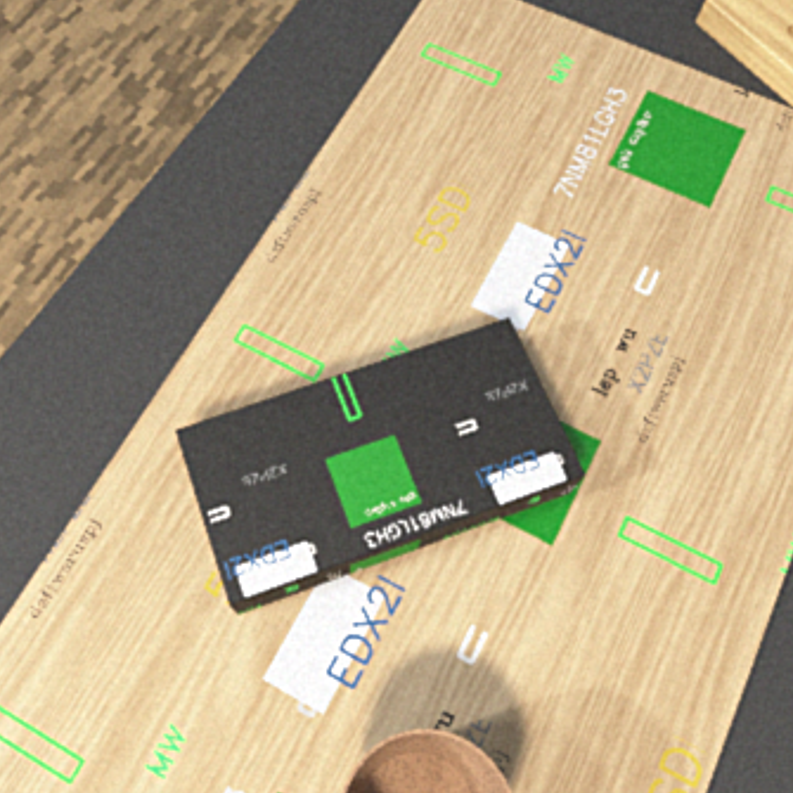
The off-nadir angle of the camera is 22 degrees.
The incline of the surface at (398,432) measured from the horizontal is 0 degrees.
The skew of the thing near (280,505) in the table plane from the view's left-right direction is 21 degrees.
